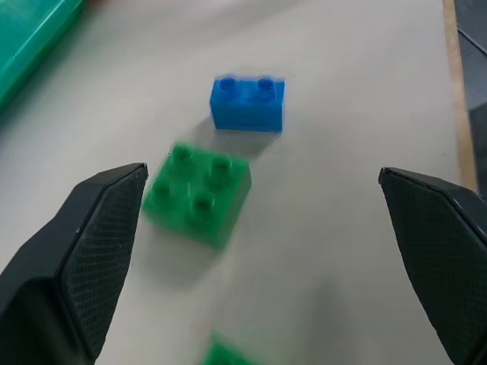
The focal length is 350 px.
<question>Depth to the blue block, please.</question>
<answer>It's about 15.0 cm away.</answer>
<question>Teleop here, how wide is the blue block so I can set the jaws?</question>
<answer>About 3.2 cm.</answer>
